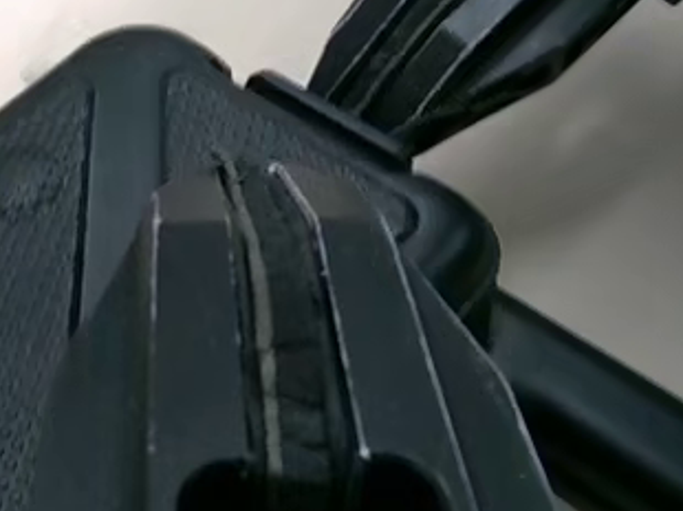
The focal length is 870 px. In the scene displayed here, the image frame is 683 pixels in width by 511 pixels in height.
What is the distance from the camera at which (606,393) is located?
4.52 inches

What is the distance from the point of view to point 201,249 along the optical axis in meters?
0.067

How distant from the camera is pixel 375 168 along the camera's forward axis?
0.373ft

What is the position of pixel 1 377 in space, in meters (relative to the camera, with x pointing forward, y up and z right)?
(0.090, -0.013, -0.037)

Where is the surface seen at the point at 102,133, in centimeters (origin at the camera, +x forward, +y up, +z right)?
(10.5, 1.5, -3.0)

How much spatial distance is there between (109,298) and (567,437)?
0.070 m

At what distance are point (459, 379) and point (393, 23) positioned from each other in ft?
0.268

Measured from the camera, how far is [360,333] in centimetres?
6.3

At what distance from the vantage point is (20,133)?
10.8 cm

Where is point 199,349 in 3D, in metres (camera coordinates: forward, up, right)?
(0.060, -0.007, -0.010)

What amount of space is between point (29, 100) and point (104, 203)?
0.024 meters

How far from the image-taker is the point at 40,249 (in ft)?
0.318

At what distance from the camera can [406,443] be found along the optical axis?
5.8cm

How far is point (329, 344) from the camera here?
0.207 feet

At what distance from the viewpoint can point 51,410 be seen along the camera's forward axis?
0.195 feet

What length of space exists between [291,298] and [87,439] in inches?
0.72

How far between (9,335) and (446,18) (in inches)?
3.18
